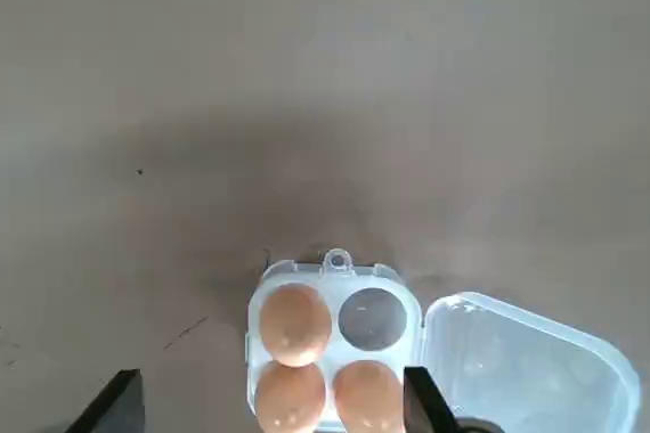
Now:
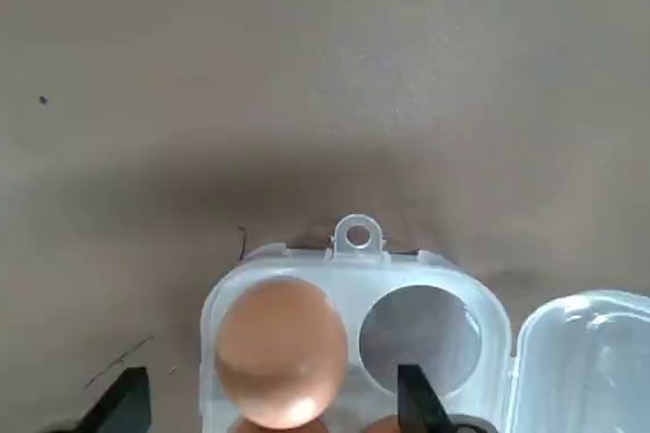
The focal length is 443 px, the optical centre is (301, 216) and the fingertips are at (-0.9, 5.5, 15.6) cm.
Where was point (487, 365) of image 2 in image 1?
[409, 332]
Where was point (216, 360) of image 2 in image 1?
[258, 332]
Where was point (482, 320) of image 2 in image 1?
[407, 307]
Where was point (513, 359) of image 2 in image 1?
[423, 329]
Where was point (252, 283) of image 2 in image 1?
[276, 288]
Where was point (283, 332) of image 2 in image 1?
[296, 317]
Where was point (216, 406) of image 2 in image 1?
[258, 356]
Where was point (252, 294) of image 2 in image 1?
[277, 295]
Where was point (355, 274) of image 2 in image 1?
[336, 282]
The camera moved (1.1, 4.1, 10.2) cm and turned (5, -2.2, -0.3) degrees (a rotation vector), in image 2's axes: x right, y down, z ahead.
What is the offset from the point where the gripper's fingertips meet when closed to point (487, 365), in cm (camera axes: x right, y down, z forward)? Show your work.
Same point in image 1: (409, 332)
Lens distortion: small
With the camera's turn undone = (409, 332) rotated by (-5, 2.2, 0.3) degrees = (430, 376)
Shift in x = 430 − 487 = -57 px
Pixels from centre = 430 − 301 = 129 px
Depth = (focal length × move right − pixels from centre × move ahead) ÷ shift = (443 × 1.1 − 129 × 10.2) ÷ (-57) = (487.3 − 1315.8) ÷ (-57) = -828.5 ÷ (-57) = 14.5 cm
Right of the camera = (x − centre x) × depth ÷ focal length = (487 − 301) × 14.5 ÷ 443 = 6.1 cm
Down from the camera = (y − centre y) × depth ÷ focal length = (365 − 216) × 14.5 ÷ 443 = 4.9 cm
From the fingertips = (right, down, depth) − fingertips = (6.1, 4.9, 14.5) − (-0.9, 5.5, 15.6) = (7.0, -0.6, -1.1) cm
Between the fingers? no
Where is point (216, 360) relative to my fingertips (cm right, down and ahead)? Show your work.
Same point in image 1: (258, 332)
Lens distortion: small
With the camera's turn undone = (258, 332) rotated by (-5, 2.2, 0.3) degrees = (273, 374)
Shift in x = 273 − 216 = 57 px
Pixels from centre = 273 − 301 = -28 px
Depth = (focal length × move right − pixels from centre × move ahead) ÷ shift = (443 × 1.1 − (-28) × 10.2) ÷ 57 = (487.3 − (-285.6)) ÷ 57 = 772.9 ÷ 57 = 13.6 cm
Right of the camera = (x − centre x) × depth ÷ focal length = (216 − 301) × 13.6 ÷ 443 = -2.6 cm
Down from the camera = (y − centre y) × depth ÷ focal length = (360 − 216) × 13.6 ÷ 443 = 4.4 cm
From the fingertips = (right, down, depth) − fingertips = (-2.6, 4.4, 13.6) − (-0.9, 5.5, 15.6) = (-1.7, -1.1, -2.0) cm
Between the fingers? maybe
